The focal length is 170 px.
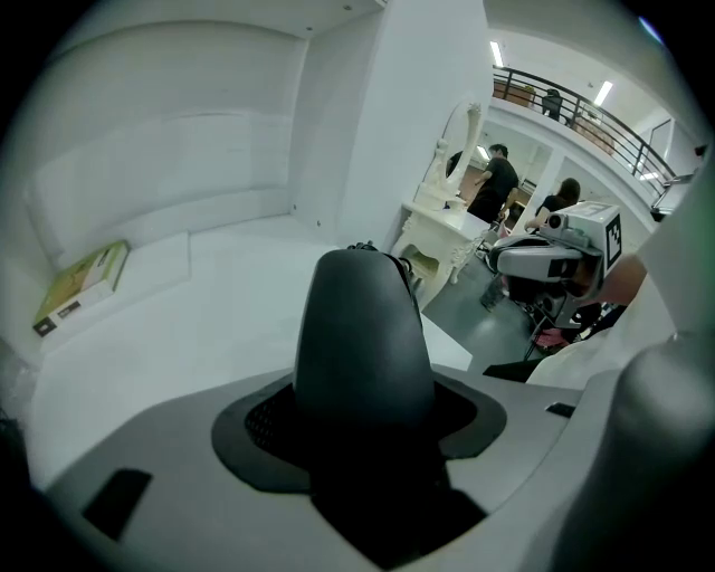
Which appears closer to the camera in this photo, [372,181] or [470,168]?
[372,181]

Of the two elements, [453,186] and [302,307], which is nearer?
[302,307]

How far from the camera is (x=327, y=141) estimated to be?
27.7cm

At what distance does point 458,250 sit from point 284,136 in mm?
868

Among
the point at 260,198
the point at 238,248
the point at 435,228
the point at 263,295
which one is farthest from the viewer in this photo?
the point at 435,228

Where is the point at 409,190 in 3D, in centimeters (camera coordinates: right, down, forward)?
(28.2, -53.2, 85.2)

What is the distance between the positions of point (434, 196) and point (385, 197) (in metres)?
0.37

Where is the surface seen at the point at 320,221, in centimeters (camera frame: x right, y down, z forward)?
(-9.2, -15.0, 37.9)

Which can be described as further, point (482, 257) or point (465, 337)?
point (482, 257)

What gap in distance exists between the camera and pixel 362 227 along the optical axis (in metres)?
0.77

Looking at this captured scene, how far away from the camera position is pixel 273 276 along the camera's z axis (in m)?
0.27

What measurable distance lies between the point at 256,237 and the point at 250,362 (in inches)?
11.11

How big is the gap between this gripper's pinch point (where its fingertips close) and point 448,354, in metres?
0.19

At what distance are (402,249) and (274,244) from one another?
83.5cm

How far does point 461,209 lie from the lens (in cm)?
128.3

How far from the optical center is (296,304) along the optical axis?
239 millimetres

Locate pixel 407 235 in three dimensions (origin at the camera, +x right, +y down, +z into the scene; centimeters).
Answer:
(28.8, -30.1, 96.8)

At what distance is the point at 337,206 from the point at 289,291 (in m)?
0.20

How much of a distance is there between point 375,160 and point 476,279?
6.704 ft

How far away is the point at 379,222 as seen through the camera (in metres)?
0.84

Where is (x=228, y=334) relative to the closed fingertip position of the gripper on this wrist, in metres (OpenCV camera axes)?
(-0.171, 0.008, 0.066)

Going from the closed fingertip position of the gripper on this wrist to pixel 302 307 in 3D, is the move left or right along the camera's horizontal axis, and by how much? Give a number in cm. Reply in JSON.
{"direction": "left", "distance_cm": 9.1}

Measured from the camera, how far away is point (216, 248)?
0.913 ft

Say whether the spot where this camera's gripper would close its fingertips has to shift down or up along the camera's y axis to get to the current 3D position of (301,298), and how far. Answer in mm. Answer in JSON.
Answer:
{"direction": "up", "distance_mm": 33}

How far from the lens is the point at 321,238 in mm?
393

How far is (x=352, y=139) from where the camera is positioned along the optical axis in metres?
0.25

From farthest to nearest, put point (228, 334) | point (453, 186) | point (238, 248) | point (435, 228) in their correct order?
point (453, 186) → point (435, 228) → point (238, 248) → point (228, 334)
